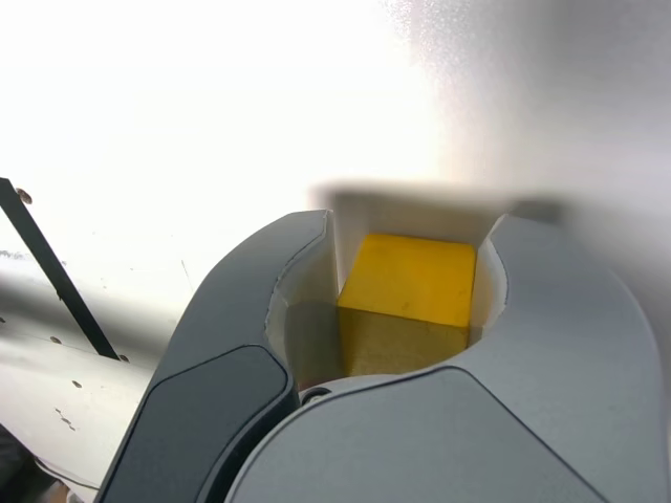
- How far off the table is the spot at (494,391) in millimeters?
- 88 mm
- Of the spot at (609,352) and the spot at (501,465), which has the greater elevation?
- the spot at (501,465)
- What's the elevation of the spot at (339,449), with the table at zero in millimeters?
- 101 mm
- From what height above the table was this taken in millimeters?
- 126 mm
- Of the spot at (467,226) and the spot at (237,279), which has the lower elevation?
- the spot at (467,226)
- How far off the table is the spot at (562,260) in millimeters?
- 52 mm
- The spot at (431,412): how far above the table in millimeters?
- 93 mm
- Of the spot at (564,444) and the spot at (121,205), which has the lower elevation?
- the spot at (121,205)
